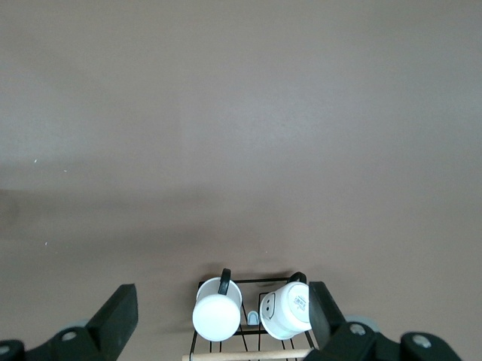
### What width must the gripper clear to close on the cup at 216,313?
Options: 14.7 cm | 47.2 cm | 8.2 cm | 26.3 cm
8.2 cm

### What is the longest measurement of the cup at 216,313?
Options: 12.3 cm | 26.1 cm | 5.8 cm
12.3 cm

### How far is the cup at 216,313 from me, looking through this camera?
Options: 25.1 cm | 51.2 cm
51.2 cm

